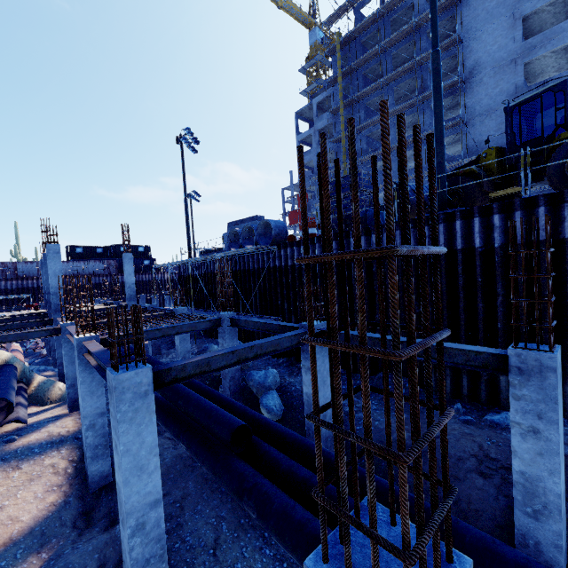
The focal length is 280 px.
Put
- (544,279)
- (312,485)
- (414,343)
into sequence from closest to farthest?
(414,343), (312,485), (544,279)

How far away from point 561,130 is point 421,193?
1363 centimetres

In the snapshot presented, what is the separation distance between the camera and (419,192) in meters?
1.27

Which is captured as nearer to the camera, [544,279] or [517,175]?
[544,279]

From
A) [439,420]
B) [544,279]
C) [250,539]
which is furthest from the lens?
[544,279]

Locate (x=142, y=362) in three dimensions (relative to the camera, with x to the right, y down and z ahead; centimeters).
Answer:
(-261, 145, 524)

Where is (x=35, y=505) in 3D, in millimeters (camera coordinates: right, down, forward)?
(-7012, 6238, 8000)

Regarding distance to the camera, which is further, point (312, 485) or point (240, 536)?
point (240, 536)

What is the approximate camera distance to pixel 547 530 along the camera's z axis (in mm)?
4617

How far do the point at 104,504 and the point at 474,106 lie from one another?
130ft

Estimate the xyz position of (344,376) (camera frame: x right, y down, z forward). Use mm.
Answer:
(2657, 4054, 12414)

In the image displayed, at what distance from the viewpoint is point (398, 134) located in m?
1.17

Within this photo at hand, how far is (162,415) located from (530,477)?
949 centimetres

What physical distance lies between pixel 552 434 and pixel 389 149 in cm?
590

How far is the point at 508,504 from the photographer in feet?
19.3

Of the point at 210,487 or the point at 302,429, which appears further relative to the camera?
the point at 302,429

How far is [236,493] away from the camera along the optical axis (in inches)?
238

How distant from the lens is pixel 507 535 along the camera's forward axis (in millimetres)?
5500

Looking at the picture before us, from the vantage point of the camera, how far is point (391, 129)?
34.6 meters

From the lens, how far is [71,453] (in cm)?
981

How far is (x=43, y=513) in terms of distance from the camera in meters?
7.85

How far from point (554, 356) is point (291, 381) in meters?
9.70

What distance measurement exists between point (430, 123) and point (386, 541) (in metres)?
39.2
